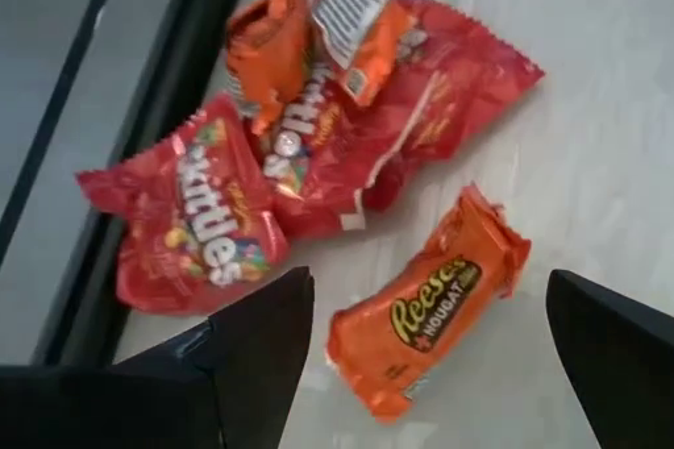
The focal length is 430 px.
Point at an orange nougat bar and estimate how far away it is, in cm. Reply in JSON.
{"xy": [429, 303], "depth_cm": 12.5}
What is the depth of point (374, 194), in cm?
14.7
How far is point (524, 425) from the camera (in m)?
0.13
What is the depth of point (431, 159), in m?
0.15
